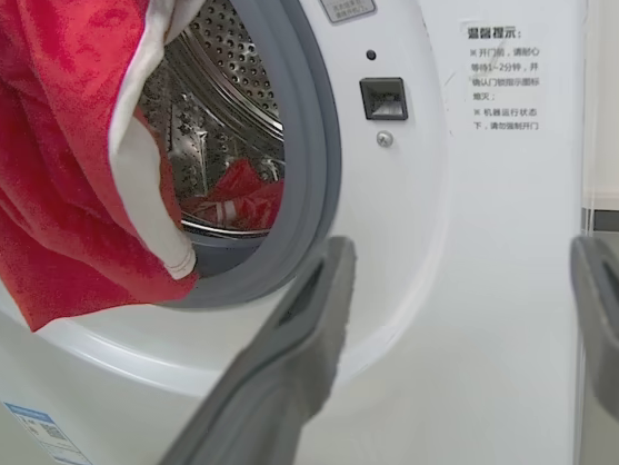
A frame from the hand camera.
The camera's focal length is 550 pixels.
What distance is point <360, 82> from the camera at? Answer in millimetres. 273 mm.
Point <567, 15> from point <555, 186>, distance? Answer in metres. 0.078 m.
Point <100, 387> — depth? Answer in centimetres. 56.2 cm.
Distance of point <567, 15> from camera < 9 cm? No.
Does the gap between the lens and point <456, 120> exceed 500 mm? No.
